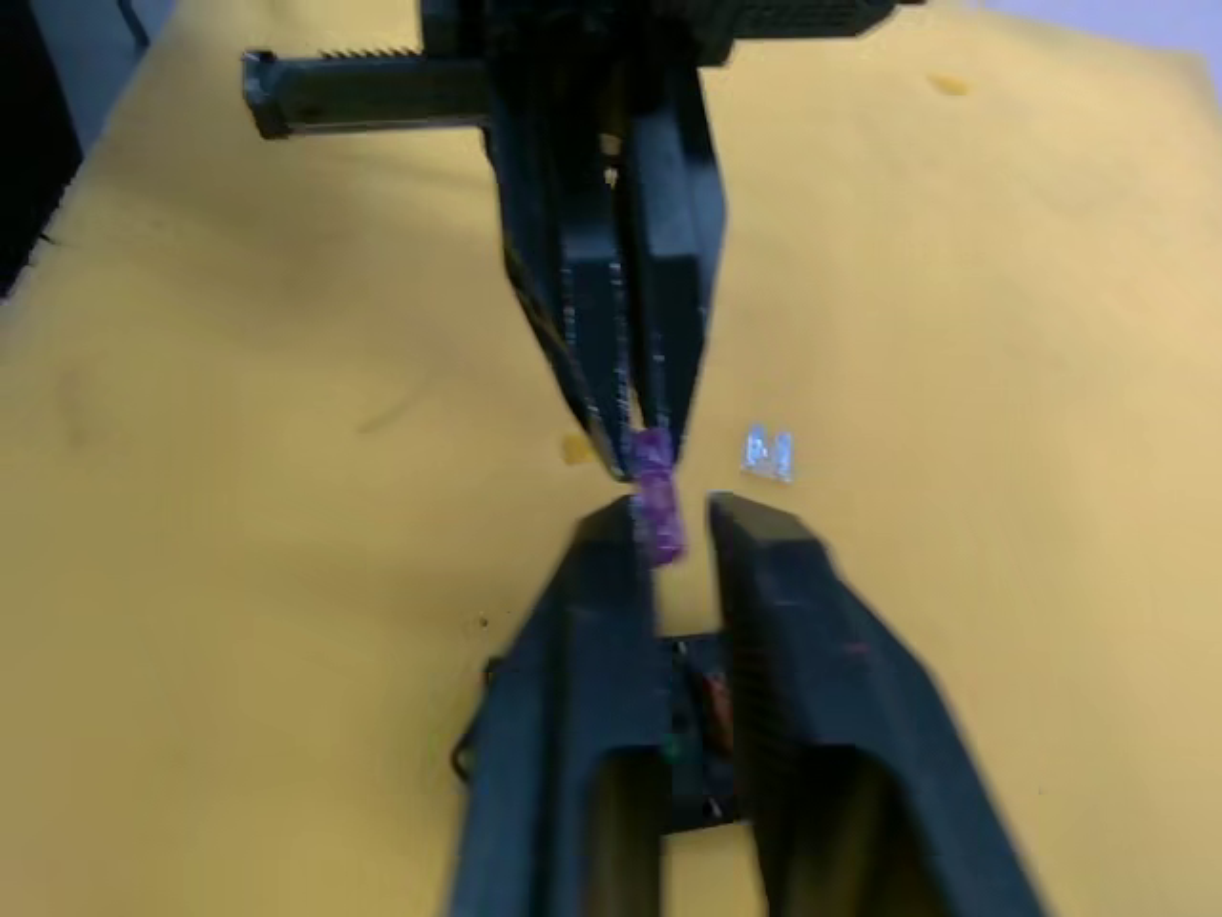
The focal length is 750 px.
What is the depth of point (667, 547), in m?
0.093
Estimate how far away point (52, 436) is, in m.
0.220
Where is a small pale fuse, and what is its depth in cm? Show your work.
Position in the image: (768, 449)
Endpoints: (743, 446), (791, 458)
Size in the image = sqrt((791 - 743)^2 + (458 - 446)^2) = 49 px
Actual size: about 1.8 cm
Distance = focal length * actual size / size in the image = 750 * 1.8 / 49 = 27.6 cm
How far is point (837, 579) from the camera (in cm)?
7.7
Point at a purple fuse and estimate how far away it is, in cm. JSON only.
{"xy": [657, 507], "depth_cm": 9.4}
